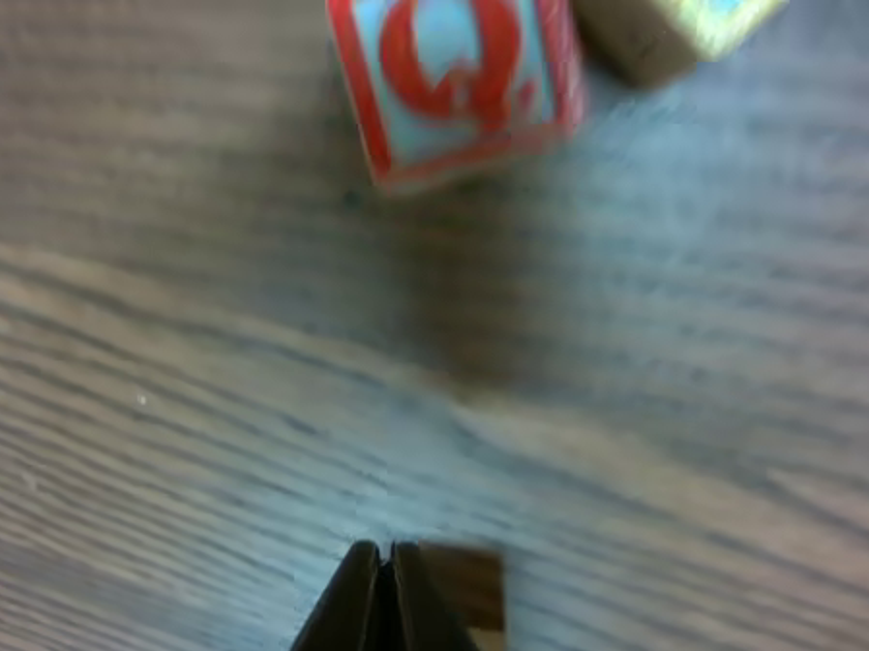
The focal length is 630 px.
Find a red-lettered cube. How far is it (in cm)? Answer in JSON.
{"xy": [457, 78], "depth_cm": 8.1}
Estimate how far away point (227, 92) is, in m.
0.117
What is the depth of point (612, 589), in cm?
12.7
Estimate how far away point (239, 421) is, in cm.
13.2
